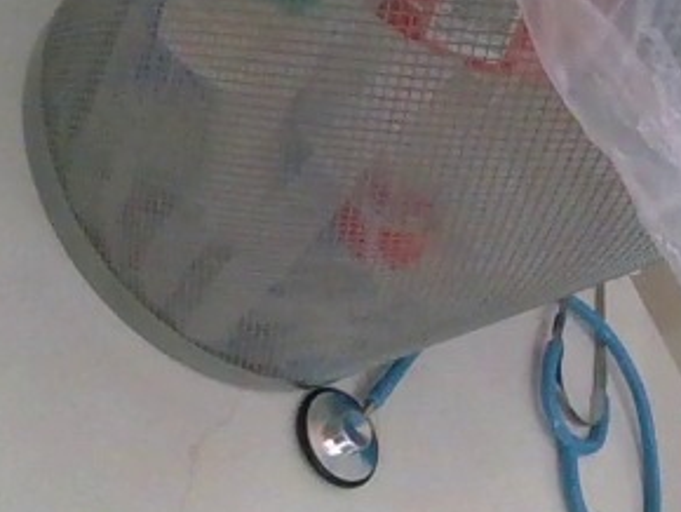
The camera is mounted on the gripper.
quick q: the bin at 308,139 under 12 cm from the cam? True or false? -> false
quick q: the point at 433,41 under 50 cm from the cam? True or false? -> true
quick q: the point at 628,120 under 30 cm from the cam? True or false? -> true
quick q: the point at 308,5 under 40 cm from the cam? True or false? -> true
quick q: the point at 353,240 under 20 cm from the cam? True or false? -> false
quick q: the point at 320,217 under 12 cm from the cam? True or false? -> false
